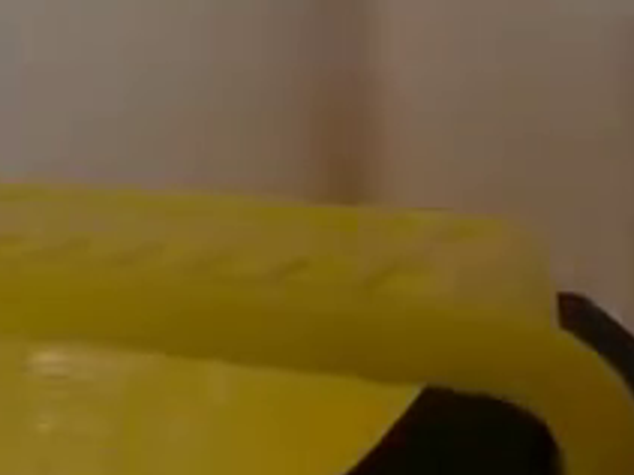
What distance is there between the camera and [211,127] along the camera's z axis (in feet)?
0.607

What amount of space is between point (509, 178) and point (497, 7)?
1.16 inches

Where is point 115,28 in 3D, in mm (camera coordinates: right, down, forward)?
(-37, -40, 189)

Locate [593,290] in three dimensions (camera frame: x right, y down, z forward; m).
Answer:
(0.048, 0.009, 0.164)

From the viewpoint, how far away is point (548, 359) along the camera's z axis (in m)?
0.086

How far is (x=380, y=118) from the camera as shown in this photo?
17.2 centimetres

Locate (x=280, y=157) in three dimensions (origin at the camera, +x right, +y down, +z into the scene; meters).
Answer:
(-0.006, -0.015, 0.181)

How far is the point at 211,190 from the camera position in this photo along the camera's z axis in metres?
0.187

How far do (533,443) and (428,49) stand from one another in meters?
0.107

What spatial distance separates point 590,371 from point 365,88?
98mm

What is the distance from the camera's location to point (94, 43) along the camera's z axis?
0.627 feet

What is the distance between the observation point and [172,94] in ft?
0.613

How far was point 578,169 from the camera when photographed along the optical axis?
0.528 feet

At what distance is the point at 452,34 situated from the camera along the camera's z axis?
16.5 cm

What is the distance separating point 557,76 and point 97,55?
3.46 inches

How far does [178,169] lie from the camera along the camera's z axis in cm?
18.9
